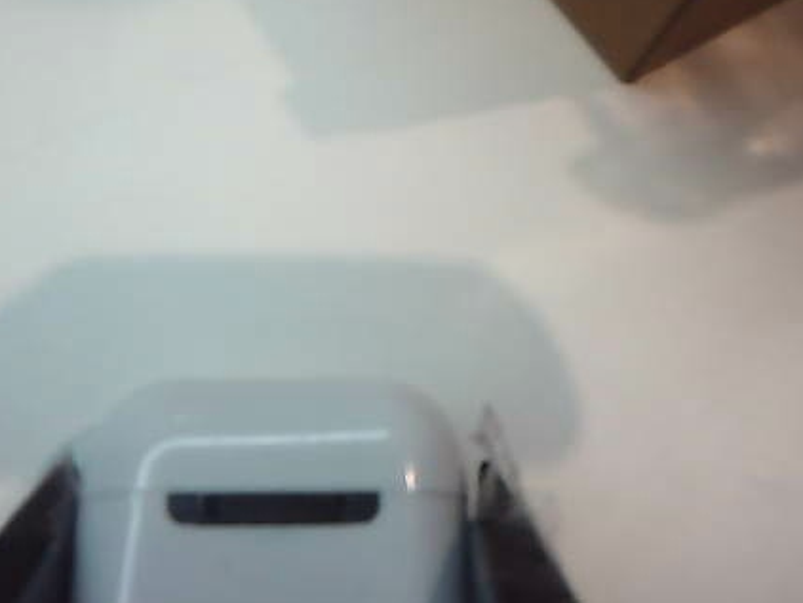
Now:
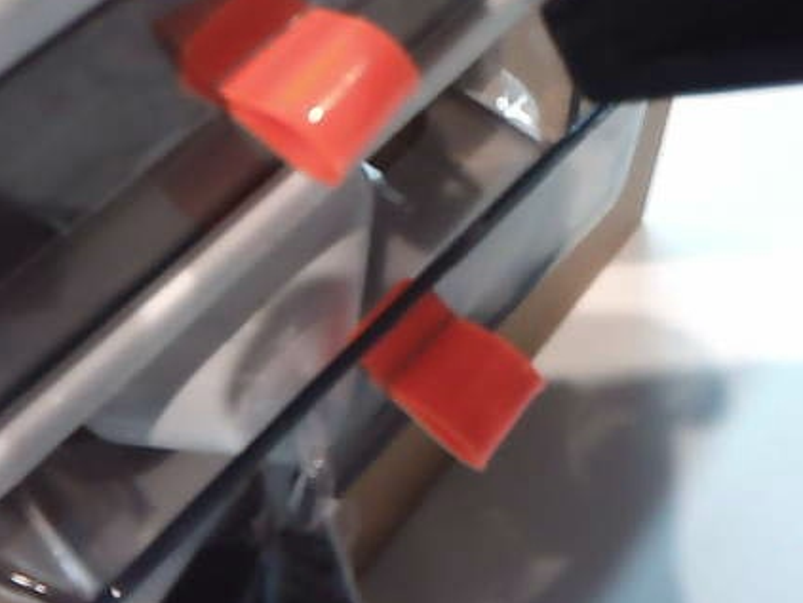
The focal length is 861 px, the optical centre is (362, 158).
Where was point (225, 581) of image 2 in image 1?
on the gripper
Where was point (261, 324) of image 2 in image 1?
out of view
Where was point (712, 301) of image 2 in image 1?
out of view
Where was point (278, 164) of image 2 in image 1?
out of view
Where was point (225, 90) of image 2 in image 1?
out of view
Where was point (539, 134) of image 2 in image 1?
out of view
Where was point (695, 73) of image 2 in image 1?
out of view
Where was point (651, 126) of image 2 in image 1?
out of view
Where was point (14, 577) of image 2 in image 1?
out of view
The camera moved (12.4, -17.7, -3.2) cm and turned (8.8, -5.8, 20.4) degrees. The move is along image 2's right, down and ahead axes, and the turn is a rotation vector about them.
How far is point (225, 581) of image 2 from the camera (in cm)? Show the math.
Match in image 1: it moves with the camera, so can't triangulate
Estimated depth ≈ 7.8 cm
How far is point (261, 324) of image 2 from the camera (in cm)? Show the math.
Match in image 1: out of view, so can't triangulate
Estimated depth ≈ 12.5 cm
